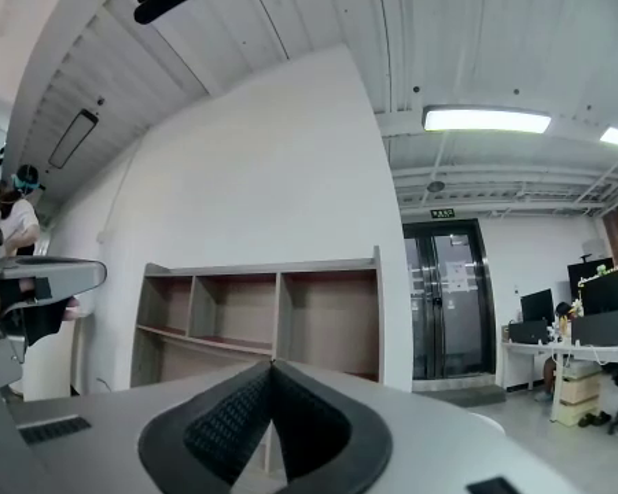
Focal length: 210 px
**Who's closer to the camera, pixel [423, 228] or pixel [316, 93]?**
pixel [316, 93]

**I need to know which of pixel [312, 174] and pixel [464, 273] is farther from the camera.**
pixel [464, 273]

**How far is pixel [423, 228] located from pixel [316, 93], in m? Leave out the unit.**
3.05

**How far away from the viewer does pixel [444, 132] sit, in m? Leave out the unit.**
1.75

**I need to know which of pixel [433, 357] and pixel [361, 371] is farther from the camera.**
pixel [433, 357]

**What's the as-the-crow-flies distance from pixel [361, 371] to pixel [464, 273], in m? Leave out the unit.**
3.35

**So how far is pixel [433, 357] from pixel [312, 174], in m? Leave out the unit.**
3.23

